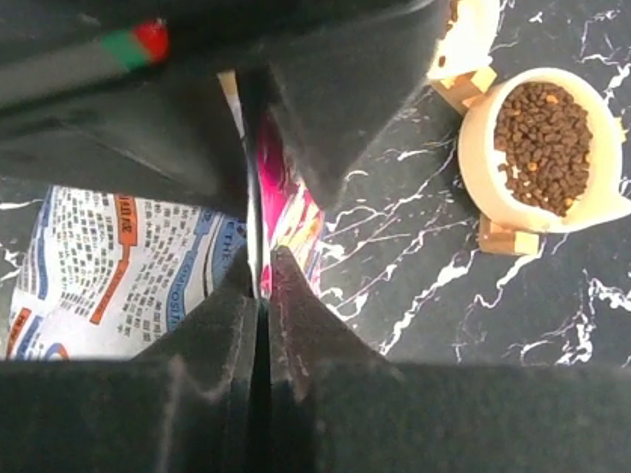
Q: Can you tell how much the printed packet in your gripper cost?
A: No, I can't tell its price from the photo.
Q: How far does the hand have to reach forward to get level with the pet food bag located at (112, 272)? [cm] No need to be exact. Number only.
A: 4
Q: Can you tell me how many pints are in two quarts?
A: Four pints
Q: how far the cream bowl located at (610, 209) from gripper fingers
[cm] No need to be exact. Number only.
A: 40
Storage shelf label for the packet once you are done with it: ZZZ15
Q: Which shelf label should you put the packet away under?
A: ZZZ15
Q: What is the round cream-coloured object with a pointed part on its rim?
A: A bowl
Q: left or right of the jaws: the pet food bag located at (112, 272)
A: left
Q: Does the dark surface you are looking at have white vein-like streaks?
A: Yes, it does.
